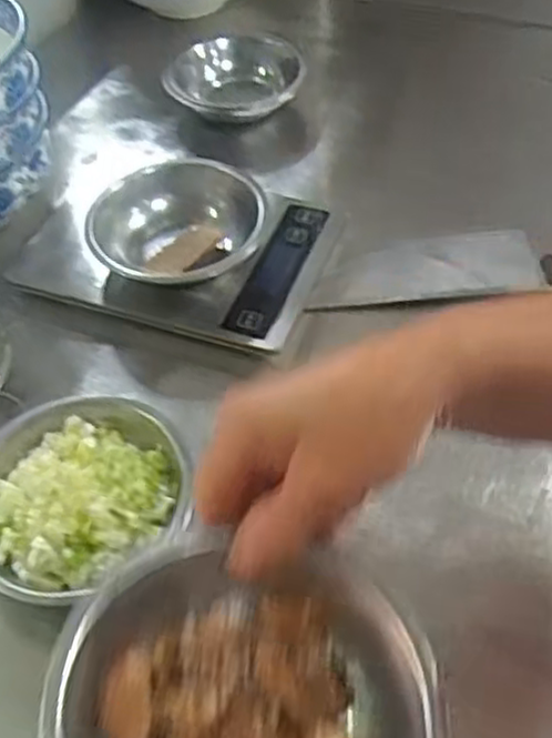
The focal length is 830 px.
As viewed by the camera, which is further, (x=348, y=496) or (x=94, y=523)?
(x=94, y=523)

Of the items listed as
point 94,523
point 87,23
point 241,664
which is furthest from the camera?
point 87,23

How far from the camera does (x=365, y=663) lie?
1.064ft

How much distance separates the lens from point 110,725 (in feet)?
0.977

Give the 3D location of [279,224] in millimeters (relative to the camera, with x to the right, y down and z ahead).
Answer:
(3, -111, 632)

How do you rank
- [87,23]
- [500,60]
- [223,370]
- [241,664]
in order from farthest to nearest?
[87,23], [500,60], [223,370], [241,664]

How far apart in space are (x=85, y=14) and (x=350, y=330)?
53.8cm

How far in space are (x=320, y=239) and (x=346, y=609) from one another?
1.152 ft

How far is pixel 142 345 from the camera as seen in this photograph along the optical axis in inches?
24.16

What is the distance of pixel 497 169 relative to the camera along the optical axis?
2.399 ft

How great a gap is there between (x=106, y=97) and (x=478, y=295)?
17.44 inches

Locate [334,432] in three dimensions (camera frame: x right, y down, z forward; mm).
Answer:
(22, 23, 315)

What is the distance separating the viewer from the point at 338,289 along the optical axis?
2.000ft

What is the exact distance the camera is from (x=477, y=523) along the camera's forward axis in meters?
0.494

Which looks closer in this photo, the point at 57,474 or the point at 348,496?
the point at 348,496

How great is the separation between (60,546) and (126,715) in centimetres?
17.4

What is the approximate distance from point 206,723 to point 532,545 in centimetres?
26.3

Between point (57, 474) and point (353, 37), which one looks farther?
point (353, 37)

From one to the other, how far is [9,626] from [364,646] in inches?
9.41

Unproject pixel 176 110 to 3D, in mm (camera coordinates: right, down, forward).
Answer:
(-96, -250, 784)

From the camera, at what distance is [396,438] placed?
0.318 metres

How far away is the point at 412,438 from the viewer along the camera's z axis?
0.319 meters

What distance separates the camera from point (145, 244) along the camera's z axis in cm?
61.6
